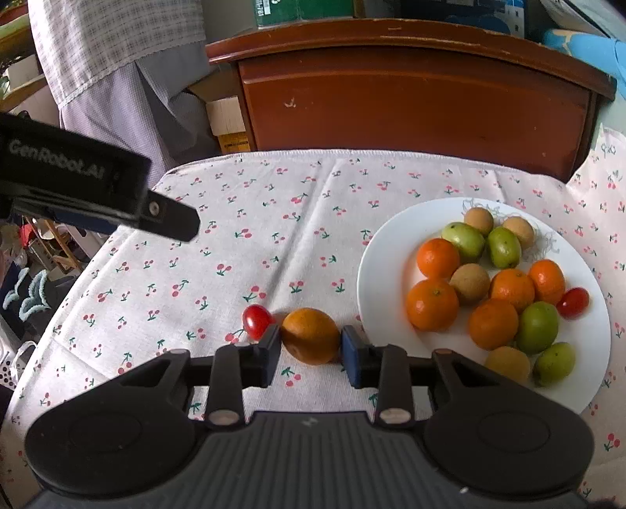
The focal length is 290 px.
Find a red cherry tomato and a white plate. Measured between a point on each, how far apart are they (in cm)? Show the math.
Red cherry tomato: at (255, 317), depth ≈ 18.1 cm
White plate: at (387, 271), depth ≈ 19.5 cm
Difference in the image plane ≈ 9.3 cm
Depth difference = 19.5 - 18.1 = 1.4 cm
Distance = sqrt(difference in the image plane^2 + depth difference^2) = sqrt(9.3^2 + 1.4^2) = 9.4 cm
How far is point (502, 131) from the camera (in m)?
0.256
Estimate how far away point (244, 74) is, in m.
0.296
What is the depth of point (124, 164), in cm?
7.3
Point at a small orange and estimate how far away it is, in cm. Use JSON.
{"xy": [431, 303], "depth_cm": 15.5}
